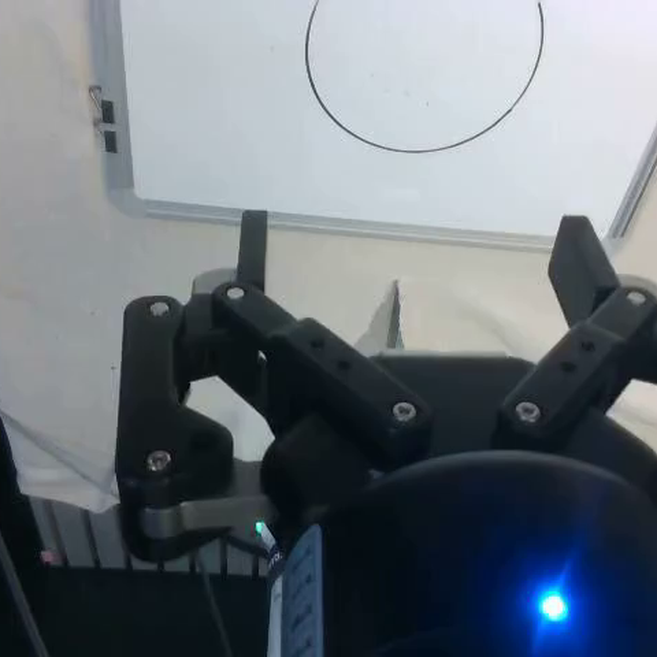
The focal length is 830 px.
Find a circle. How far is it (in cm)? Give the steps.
Position in the image: (424, 67)
Opposite edges: (311, 75), (530, 75)
Apparent span = 530 − 311 = 219 px
Real span ≈ 14.3 cm
Depth = focal length × real span / apparent span = 830 × 14.3 / 219 = 54.2 cm
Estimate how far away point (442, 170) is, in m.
0.60
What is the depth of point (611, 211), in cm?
62.7
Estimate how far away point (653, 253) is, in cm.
66.0
